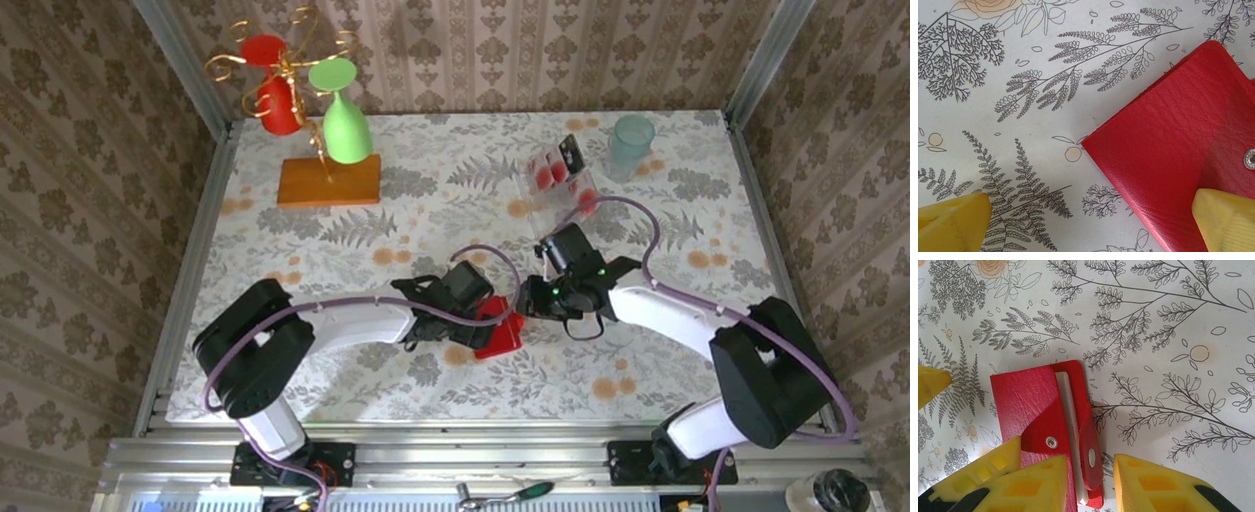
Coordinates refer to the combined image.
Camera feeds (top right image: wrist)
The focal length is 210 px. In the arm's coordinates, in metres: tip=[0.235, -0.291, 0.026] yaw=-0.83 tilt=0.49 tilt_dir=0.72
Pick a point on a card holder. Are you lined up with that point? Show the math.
Card holder: at (1181, 152)
Spot straight below the gripper: (1092, 193)
Offset right in the picture ≈ 0.040 m
Offset up in the picture ≈ 0.022 m
Picture right, in the arm's axes = (cos(yaw), sin(yaw)) = (cos(-0.83), sin(-0.83)) = (0.675, -0.738)
Picture up, in the arm's axes = (-sin(yaw), cos(yaw)) = (0.738, 0.675)
Move = offset right · picture right + offset up · picture up = 0.040 · (0.675, -0.738) + 0.022 · (0.738, 0.675) = (0.043, -0.015) m
Target = tip + move = (0.235, -0.291) + (0.043, -0.015) = (0.278, -0.306) m
Length of the move = √(0.043² + (-0.015)²) = 0.046 m
Lined up (within 0.02 m)? 0.046 ≥ 0.02, so no
